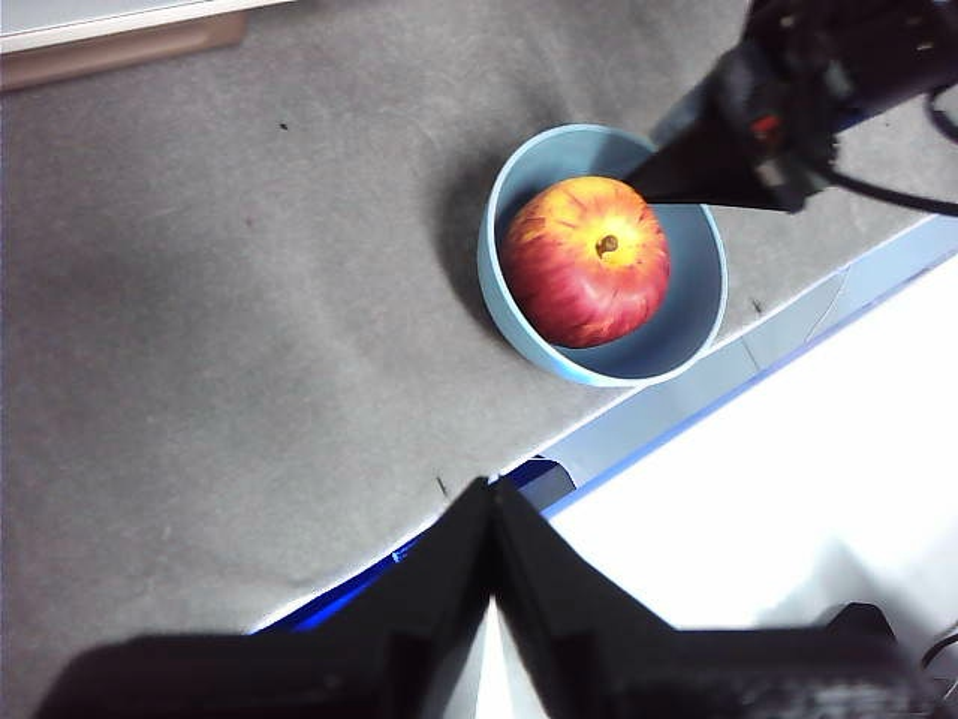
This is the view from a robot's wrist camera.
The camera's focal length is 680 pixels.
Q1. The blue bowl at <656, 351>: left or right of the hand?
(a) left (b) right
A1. (b) right

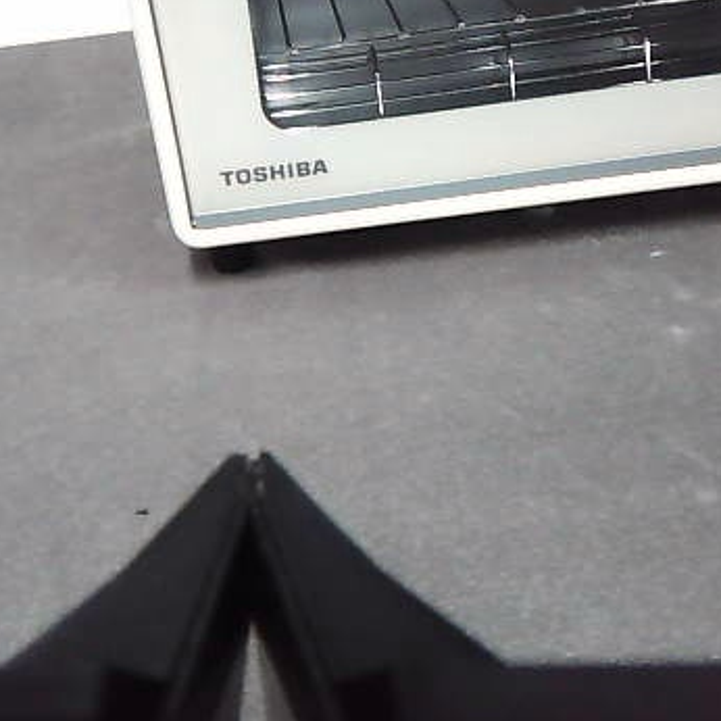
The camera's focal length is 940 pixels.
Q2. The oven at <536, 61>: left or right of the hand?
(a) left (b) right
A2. (b) right

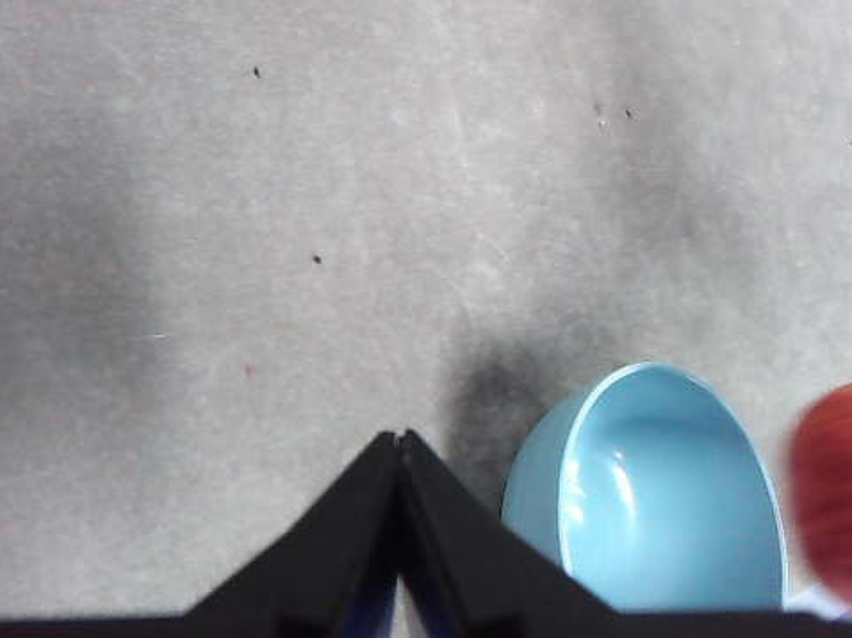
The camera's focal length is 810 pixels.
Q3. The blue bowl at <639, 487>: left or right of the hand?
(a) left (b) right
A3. (b) right

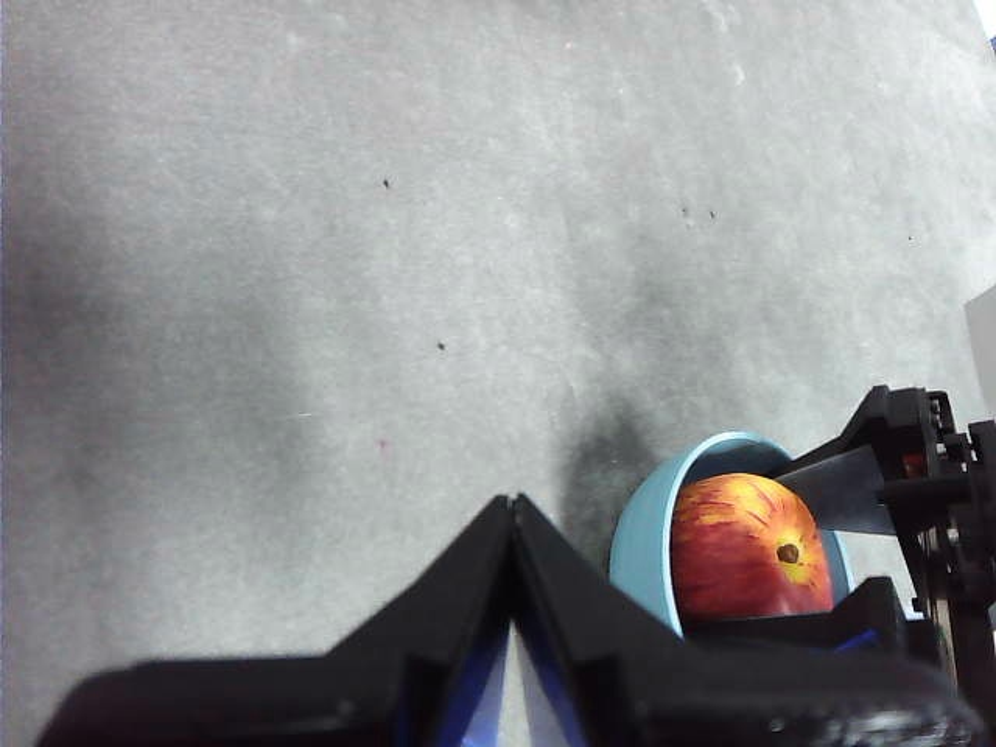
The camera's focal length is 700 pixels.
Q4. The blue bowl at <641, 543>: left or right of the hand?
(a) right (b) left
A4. (a) right

